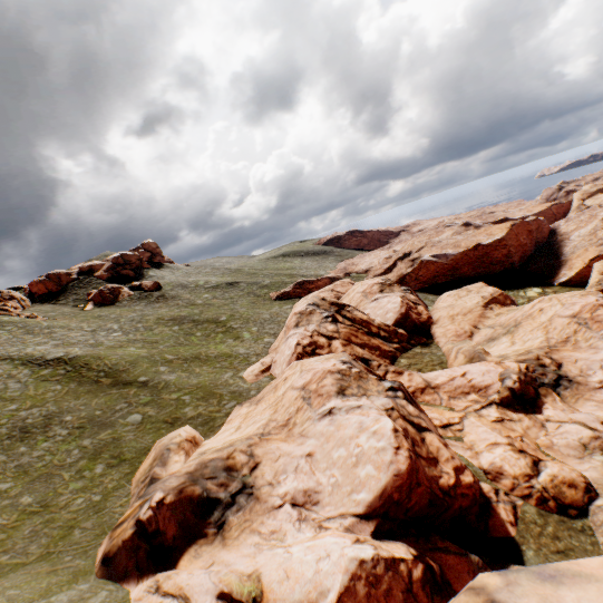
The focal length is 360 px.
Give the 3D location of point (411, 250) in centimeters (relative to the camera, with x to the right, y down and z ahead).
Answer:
(2386, -1125, 7834)

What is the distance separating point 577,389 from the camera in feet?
97.8

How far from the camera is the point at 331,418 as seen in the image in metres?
21.8

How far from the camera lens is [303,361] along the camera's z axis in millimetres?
29602

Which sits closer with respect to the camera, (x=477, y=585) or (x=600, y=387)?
(x=477, y=585)

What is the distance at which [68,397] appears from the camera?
1260 inches

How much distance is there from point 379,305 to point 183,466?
3403cm

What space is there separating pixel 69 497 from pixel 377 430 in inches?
748

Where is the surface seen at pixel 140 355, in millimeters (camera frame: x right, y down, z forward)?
(-18387, 6077, 40249)

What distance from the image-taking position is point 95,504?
2127 centimetres

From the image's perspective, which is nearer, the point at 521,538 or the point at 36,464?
the point at 521,538

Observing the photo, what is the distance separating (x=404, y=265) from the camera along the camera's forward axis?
227ft

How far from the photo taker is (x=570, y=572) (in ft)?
9.72

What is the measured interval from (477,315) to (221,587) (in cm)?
4215

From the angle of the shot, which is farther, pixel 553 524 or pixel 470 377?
pixel 470 377

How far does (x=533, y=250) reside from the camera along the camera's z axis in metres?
77.1

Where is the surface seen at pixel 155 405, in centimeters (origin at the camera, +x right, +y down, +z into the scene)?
(-1298, 915, 3146)

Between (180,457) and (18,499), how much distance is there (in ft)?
31.7

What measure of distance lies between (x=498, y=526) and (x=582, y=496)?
18.2 ft

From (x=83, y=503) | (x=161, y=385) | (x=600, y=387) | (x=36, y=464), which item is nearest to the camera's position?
(x=83, y=503)

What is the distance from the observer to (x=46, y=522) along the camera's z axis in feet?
64.8

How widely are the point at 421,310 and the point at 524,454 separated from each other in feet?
88.8

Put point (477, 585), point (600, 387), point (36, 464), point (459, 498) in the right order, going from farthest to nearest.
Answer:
point (600, 387)
point (36, 464)
point (459, 498)
point (477, 585)
